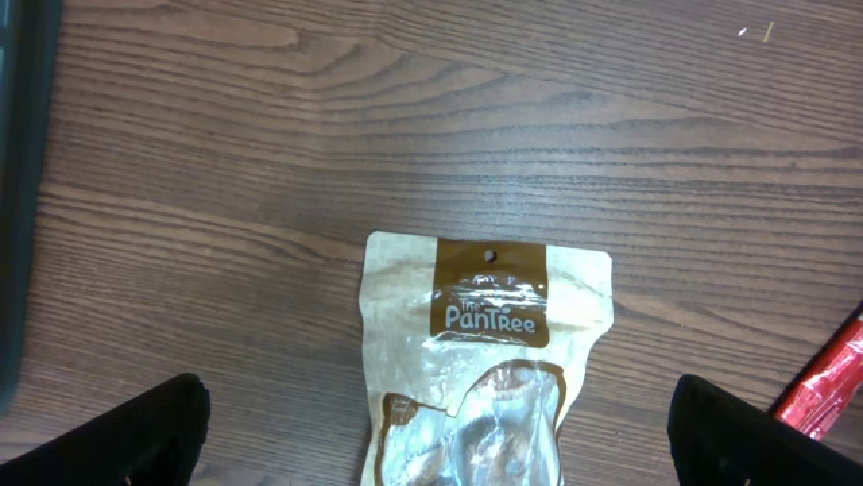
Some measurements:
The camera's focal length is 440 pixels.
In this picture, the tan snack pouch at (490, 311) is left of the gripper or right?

Right.

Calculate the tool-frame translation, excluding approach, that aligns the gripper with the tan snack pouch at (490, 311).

Right 3.4 cm and down 7.8 cm.

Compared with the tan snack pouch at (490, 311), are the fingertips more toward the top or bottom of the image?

Bottom.

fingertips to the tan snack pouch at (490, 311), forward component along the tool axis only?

14.6 cm.

